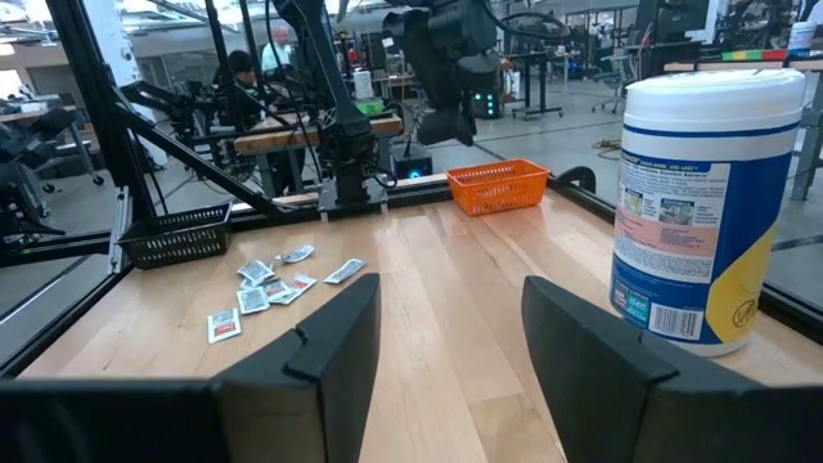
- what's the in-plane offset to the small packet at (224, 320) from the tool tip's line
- 21.7 cm to the left, then 19.6 cm down
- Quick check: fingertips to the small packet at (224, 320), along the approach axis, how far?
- 29.9 cm
